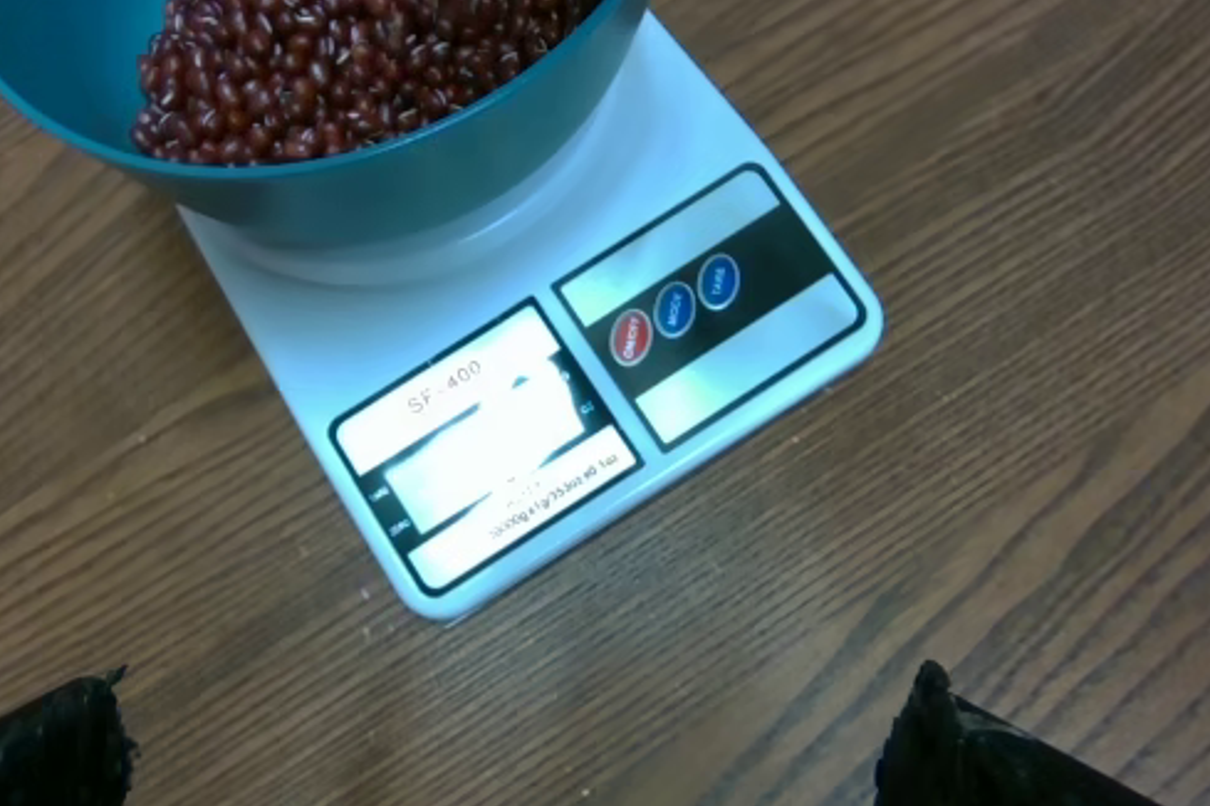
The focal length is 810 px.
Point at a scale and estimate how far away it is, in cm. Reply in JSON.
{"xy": [530, 357], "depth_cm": 21.9}
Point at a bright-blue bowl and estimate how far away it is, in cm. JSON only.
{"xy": [53, 45], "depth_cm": 19.0}
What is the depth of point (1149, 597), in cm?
20.4
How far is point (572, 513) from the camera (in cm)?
21.2
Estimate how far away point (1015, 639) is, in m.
0.206
